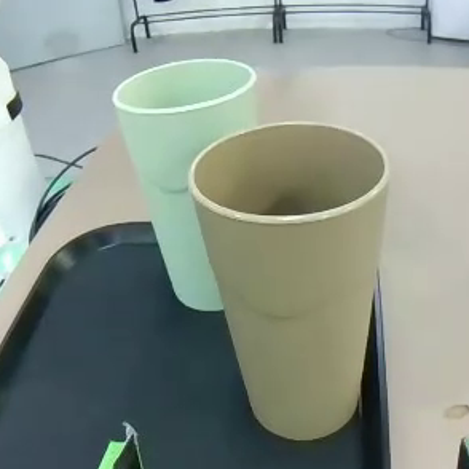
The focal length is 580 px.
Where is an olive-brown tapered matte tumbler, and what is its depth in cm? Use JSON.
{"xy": [295, 279], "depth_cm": 22.7}
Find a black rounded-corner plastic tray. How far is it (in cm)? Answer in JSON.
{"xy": [16, 423], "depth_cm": 33.3}
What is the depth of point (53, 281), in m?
0.43
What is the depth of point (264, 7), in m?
3.52
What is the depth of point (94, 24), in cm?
361.7
